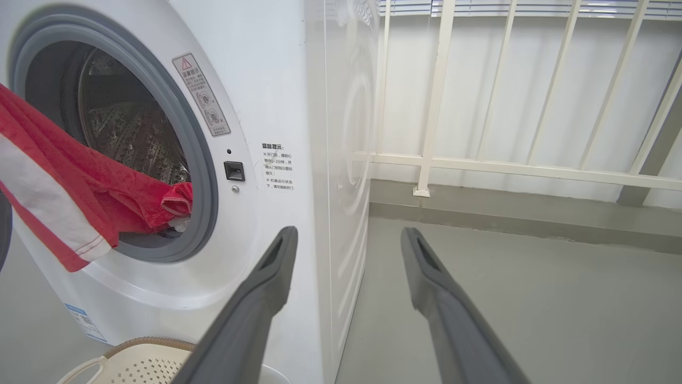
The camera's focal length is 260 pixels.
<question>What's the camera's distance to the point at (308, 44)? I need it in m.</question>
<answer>0.209 m</answer>
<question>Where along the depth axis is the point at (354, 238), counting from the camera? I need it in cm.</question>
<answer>55.3 cm</answer>
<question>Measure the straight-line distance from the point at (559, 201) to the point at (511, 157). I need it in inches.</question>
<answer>12.0 in</answer>
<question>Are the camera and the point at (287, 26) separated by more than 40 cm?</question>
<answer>no</answer>
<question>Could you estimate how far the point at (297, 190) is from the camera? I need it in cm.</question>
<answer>26.5 cm</answer>
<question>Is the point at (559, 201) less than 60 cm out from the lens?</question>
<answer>no</answer>
